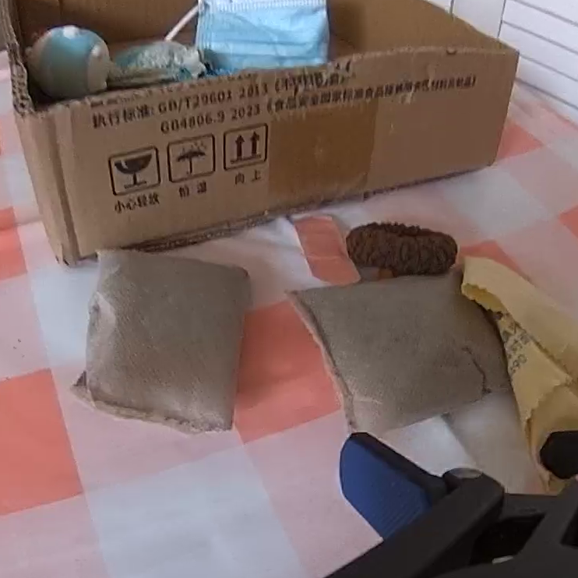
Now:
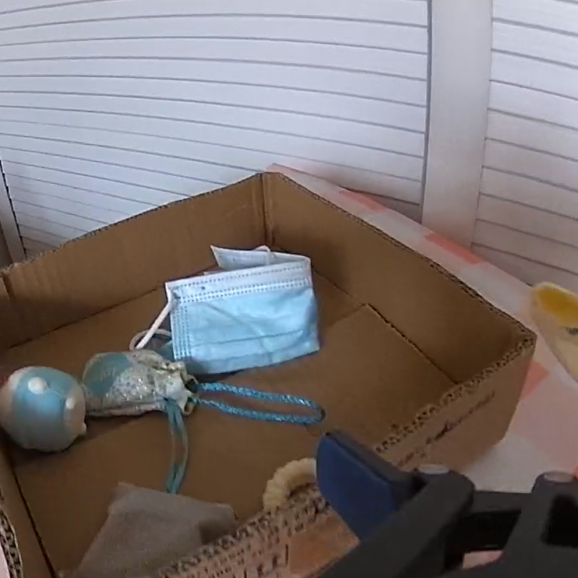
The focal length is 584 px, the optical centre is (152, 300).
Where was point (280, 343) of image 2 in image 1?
[292, 51]
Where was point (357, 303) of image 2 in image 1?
[370, 57]
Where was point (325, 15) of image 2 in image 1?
out of view
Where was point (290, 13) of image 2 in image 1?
out of view
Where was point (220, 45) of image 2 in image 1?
out of view
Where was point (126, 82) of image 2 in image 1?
out of view
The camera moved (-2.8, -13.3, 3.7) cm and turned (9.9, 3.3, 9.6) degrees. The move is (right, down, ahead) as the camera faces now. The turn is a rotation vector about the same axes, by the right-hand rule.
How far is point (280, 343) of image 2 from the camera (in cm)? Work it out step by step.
Match in image 1: (292, 51)
Lens distortion: too large to triangulate
Estimated depth ≈ 33.0 cm
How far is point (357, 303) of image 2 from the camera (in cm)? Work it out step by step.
Match in image 1: (370, 57)
Lens distortion: too large to triangulate
Estimated depth ≈ 37.5 cm
